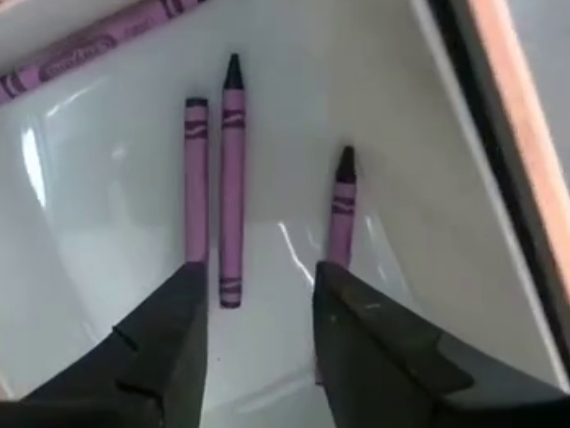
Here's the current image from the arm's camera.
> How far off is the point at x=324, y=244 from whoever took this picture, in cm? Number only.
20.5
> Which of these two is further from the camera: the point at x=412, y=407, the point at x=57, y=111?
point at x=57, y=111
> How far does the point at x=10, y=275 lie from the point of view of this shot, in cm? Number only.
16.6
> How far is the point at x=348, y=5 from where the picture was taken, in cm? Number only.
14.4
